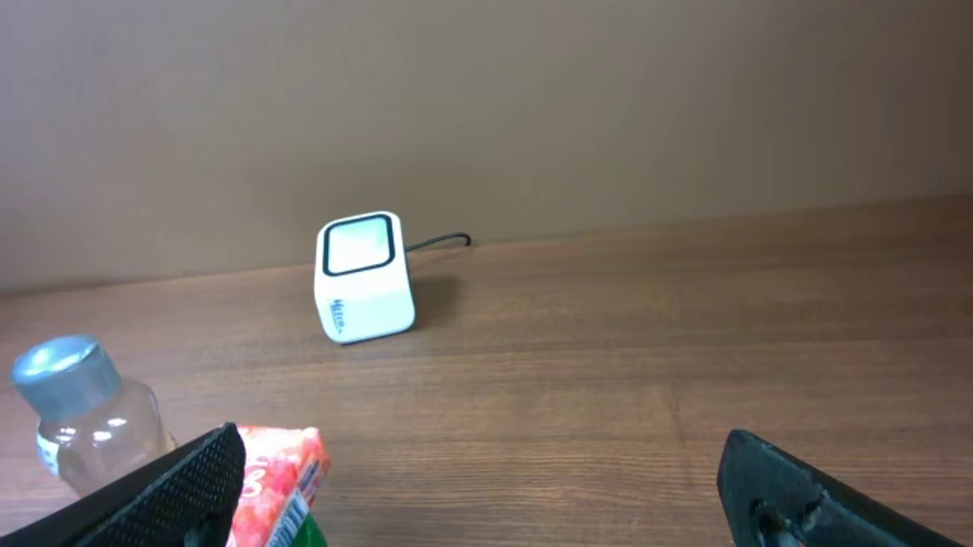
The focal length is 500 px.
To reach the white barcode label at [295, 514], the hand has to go left.
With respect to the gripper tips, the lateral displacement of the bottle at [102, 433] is 16.2 centimetres left.
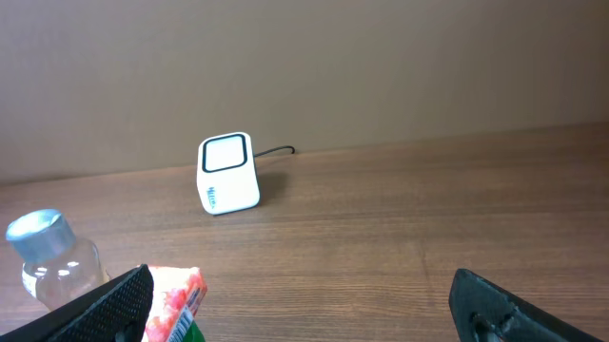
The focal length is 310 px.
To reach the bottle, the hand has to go left.
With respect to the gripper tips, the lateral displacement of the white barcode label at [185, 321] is 7.3 centimetres left.
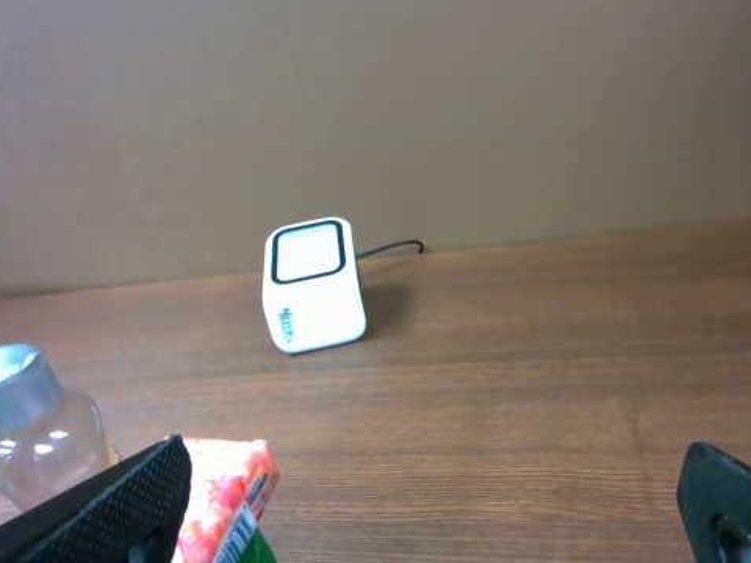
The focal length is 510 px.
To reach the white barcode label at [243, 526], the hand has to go left.
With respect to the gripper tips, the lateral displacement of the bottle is 16.3 centimetres left.
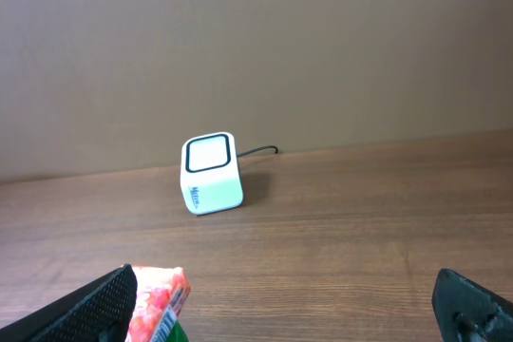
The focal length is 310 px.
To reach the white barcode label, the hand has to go left.
